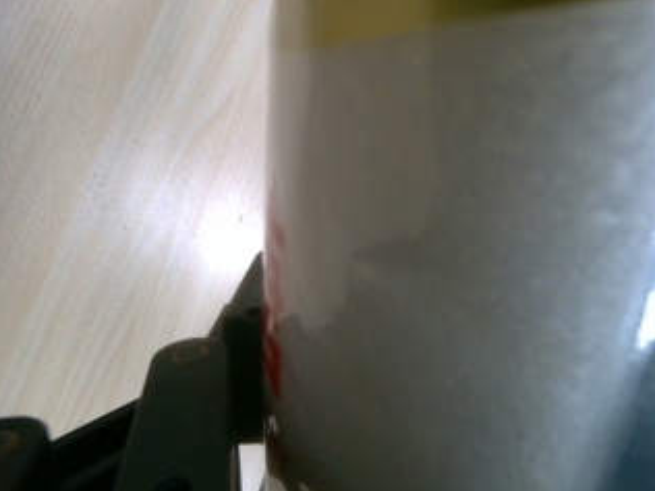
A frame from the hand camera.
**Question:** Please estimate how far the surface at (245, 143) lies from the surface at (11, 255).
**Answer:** ~15.6 centimeters.

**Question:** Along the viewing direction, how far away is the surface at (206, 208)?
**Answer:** ~27.0 centimeters.

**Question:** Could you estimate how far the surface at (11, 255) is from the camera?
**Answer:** ~16.4 centimeters.

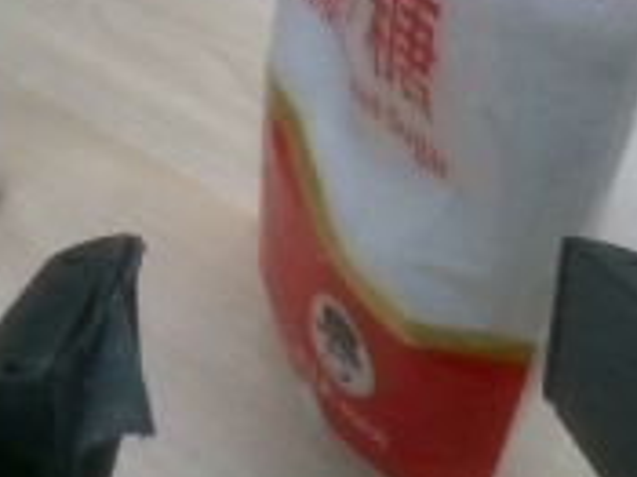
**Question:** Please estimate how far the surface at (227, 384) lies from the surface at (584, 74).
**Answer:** ~12.6 centimeters.

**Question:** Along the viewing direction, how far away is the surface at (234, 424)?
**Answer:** ~19.1 centimeters.

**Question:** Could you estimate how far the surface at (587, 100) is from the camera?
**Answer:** ~10.5 centimeters.

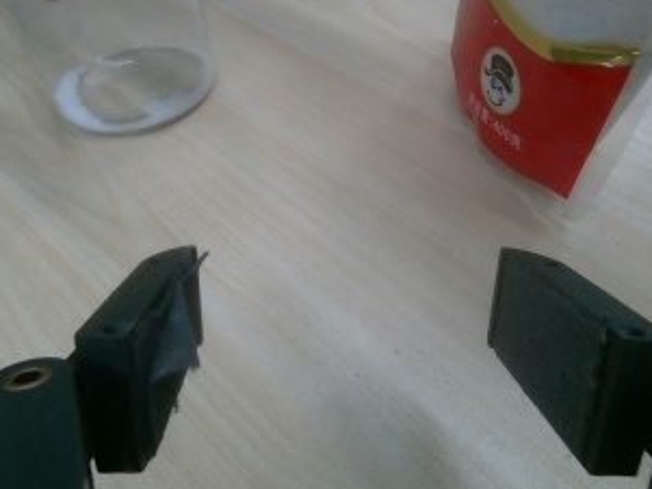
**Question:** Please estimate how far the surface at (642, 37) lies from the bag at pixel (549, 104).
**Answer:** ~3.0 centimeters.

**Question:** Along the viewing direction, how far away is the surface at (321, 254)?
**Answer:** ~16.9 centimeters.

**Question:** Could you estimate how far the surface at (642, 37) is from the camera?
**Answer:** ~12.9 centimeters.

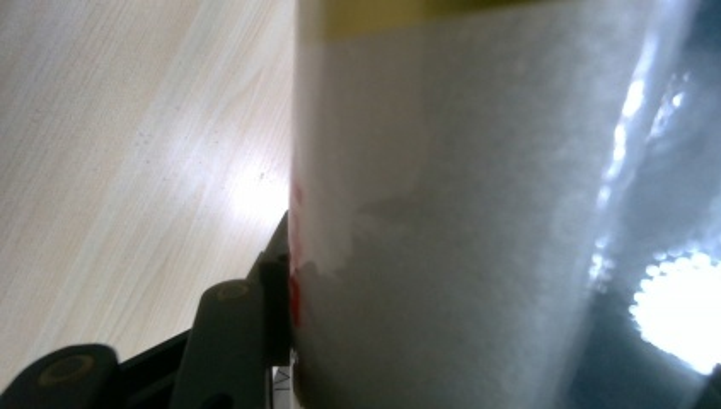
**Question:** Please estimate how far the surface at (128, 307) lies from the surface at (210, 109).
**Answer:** ~12.5 centimeters.

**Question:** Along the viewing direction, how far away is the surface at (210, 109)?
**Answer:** ~22.0 centimeters.

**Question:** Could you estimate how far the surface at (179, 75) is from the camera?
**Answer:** ~19.0 centimeters.

